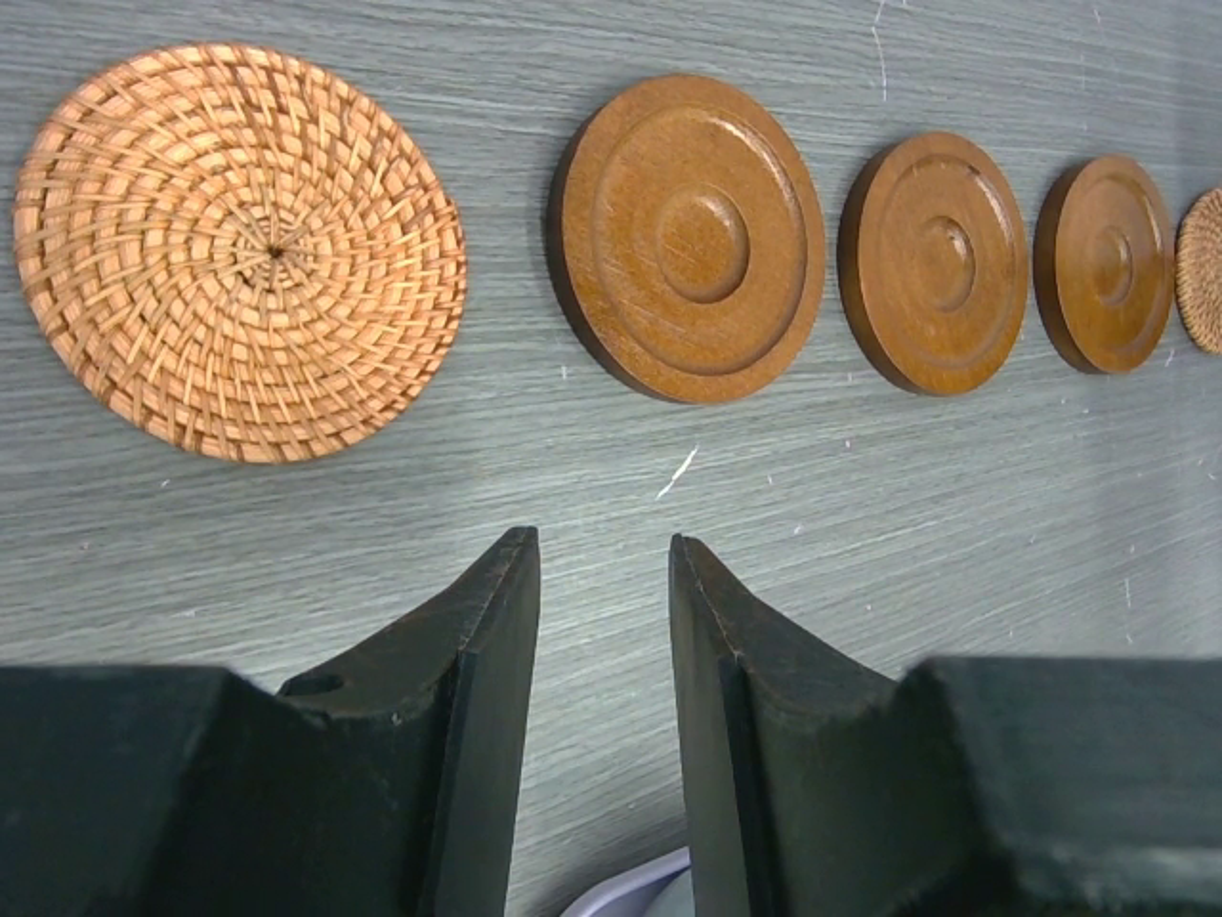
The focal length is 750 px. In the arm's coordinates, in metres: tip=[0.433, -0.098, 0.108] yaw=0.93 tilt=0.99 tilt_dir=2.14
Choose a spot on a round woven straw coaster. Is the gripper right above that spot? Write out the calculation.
Round woven straw coaster: at (243, 262)
Where the gripper would land: (461, 520)
Offset right in the image ≈ -0.063 m
Offset up in the image ≈ 0.068 m
Image right, in the arm's axes = (cos(yaw), sin(yaw)) = (cos(0.93), sin(0.93)) = (0.598, 0.802)
Image up, in the arm's axes = (-sin(yaw), cos(yaw)) = (-0.802, 0.598)
Move = offset right × image right + offset up × image up = -0.063 × (0.598, 0.802) + 0.068 × (-0.802, 0.598) = (-0.092, -0.010) m
Target = tip + move = (0.433, -0.098) + (-0.092, -0.010) = (0.341, -0.108) m
Distance to move = √((-0.092)² + (-0.010)²) = 0.093 m
Lined up (within 0.02 m)? 0.093 ≥ 0.02, so no
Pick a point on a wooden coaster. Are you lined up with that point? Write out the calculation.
Wooden coaster: at (684, 253)
Where the gripper would land: (461, 520)
Offset right in the image ≈ 0.071 m
Offset up in the image ≈ 0.090 m
Image right, in the arm's axes = (cos(yaw), sin(yaw)) = (cos(0.93), sin(0.93)) = (0.598, 0.802)
Image up, in the arm's axes = (-sin(yaw), cos(yaw)) = (-0.802, 0.598)
Move = offset right × image right + offset up × image up = 0.071 × (0.598, 0.802) + 0.090 × (-0.802, 0.598) = (-0.030, 0.111) m
Target = tip + move = (0.433, -0.098) + (-0.030, 0.111) = (0.403, 0.013) m
Distance to move = √((-0.030)² + 0.111²) = 0.115 m
Lined up (within 0.02 m)? 0.115 ≥ 0.02, so no
